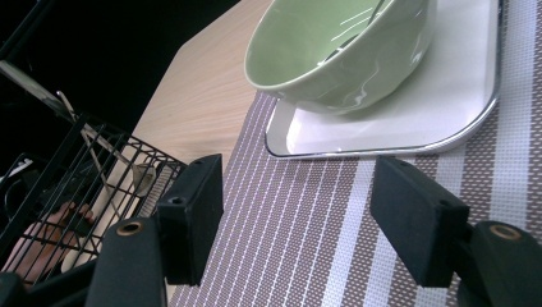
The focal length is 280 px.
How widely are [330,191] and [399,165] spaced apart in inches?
3.70

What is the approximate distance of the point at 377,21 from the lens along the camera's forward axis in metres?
0.116

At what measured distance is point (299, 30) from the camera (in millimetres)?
214

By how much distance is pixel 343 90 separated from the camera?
14.5 centimetres

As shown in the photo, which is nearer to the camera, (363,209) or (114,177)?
(363,209)

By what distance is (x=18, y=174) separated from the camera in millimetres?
463

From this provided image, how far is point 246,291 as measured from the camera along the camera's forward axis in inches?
7.50

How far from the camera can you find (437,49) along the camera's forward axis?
167mm

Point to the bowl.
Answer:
[339, 49]

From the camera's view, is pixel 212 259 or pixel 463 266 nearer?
pixel 463 266

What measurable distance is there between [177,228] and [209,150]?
274 mm

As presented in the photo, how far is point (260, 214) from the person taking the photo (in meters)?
0.216

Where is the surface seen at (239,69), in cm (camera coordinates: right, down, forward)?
(-4.3, -11.6, 38.5)

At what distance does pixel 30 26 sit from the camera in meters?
0.975

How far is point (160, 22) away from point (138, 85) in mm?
337

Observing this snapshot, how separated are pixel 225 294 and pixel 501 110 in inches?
7.93

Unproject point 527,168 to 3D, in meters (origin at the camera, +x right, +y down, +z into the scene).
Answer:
(0.105, 0.006, 0.113)

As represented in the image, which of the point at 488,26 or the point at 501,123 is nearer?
the point at 501,123
